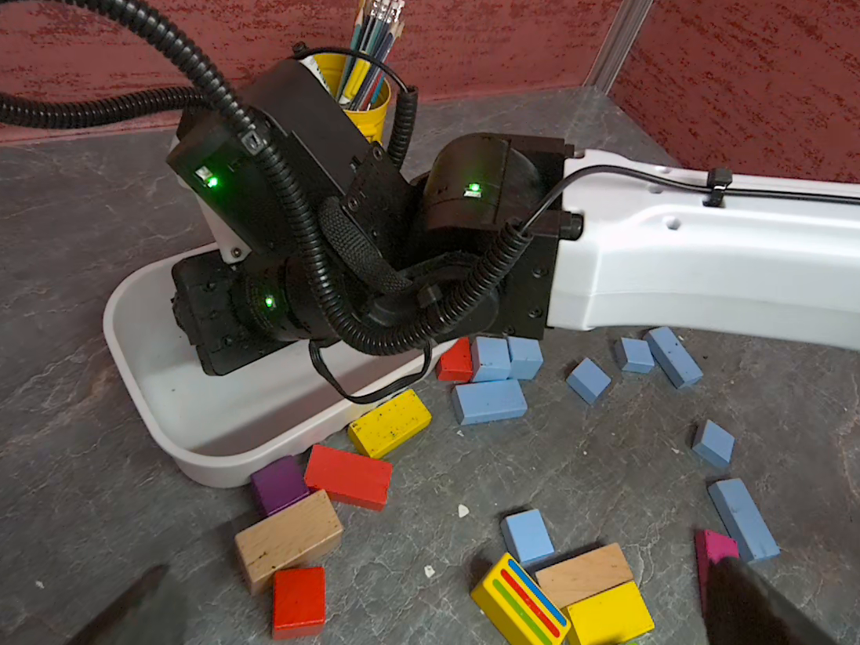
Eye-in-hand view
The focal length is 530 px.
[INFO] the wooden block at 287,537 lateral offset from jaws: 98 mm to the left
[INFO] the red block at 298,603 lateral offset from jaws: 86 mm to the left
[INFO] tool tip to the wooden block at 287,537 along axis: 165 mm
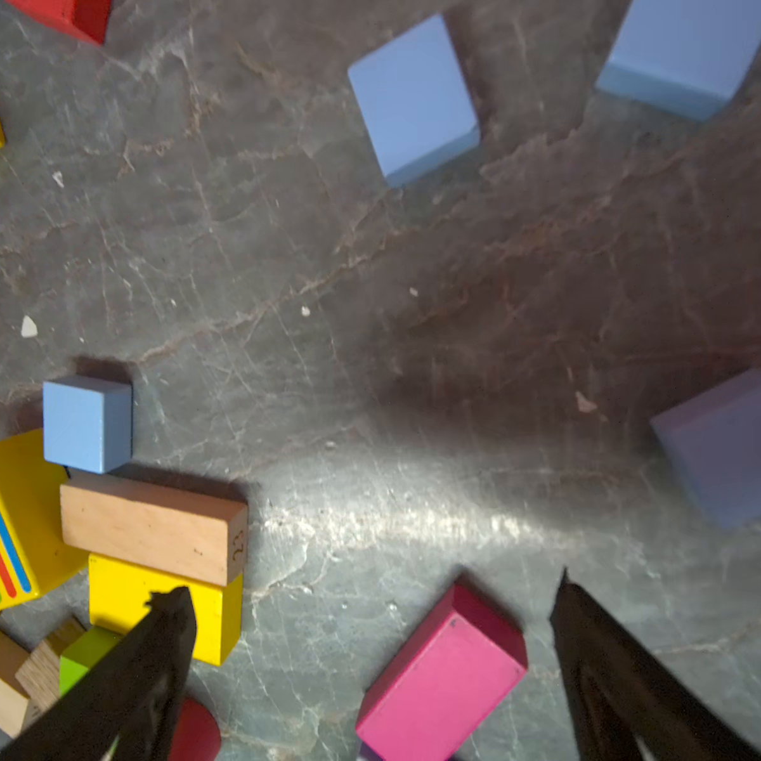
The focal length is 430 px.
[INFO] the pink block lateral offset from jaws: 22 mm to the right
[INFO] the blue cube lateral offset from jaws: 11 mm to the right
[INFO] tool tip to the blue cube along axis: 75 mm
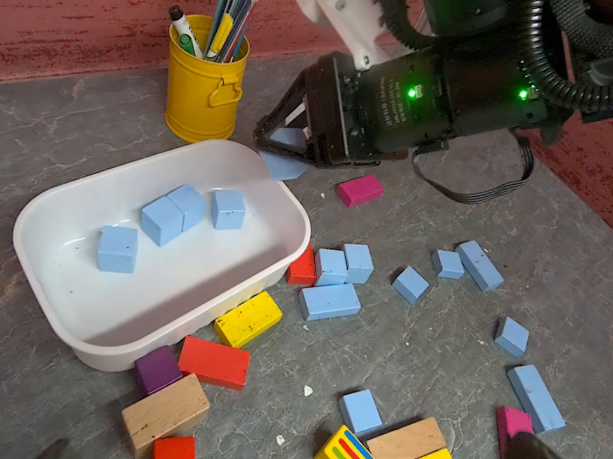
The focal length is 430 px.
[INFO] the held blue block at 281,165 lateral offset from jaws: 9 mm to the left
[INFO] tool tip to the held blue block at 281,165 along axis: 259 mm
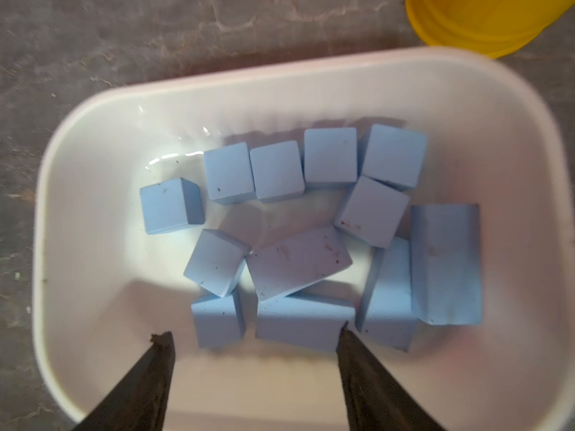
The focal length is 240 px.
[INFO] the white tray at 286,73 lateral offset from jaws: 15 mm to the right
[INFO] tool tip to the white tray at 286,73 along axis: 67 mm
